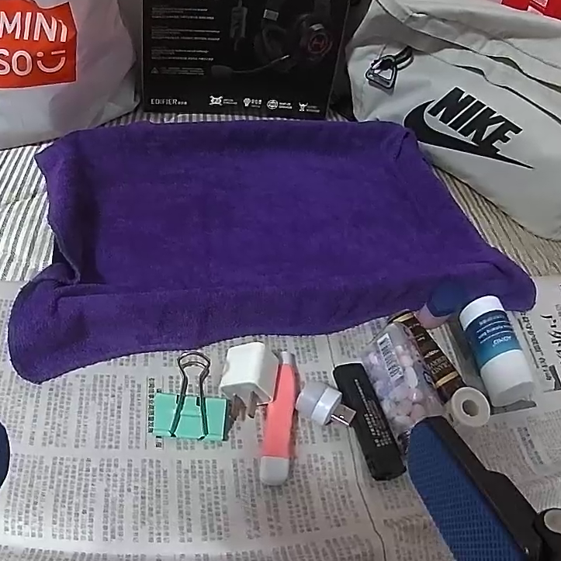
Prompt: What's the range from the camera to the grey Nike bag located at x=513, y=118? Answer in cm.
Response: 36.9 centimetres

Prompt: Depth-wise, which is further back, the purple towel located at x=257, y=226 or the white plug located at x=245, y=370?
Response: the purple towel

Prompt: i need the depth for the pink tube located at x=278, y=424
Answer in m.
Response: 0.262 metres

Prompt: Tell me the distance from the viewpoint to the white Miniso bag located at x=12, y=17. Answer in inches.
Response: 13.2 inches

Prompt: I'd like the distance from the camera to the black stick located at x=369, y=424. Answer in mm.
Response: 263 millimetres

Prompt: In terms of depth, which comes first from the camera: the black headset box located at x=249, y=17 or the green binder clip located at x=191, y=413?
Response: the green binder clip

